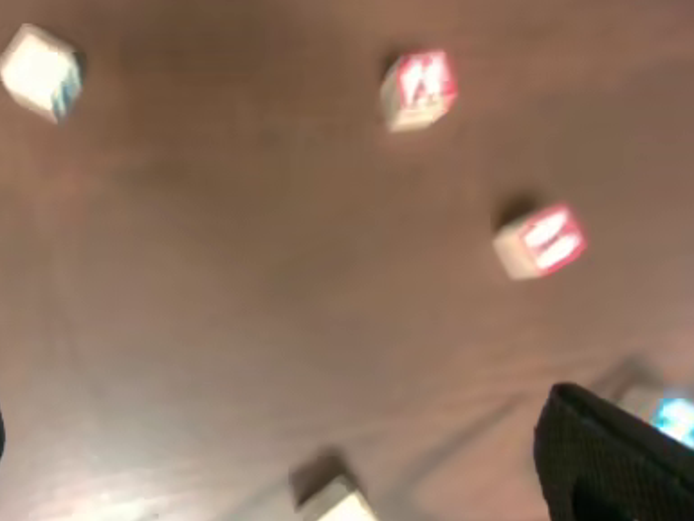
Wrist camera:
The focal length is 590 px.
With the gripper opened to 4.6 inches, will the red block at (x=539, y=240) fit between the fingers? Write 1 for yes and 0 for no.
1

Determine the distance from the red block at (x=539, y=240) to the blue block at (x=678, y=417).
5.0 inches

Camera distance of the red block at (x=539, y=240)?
13.1 inches

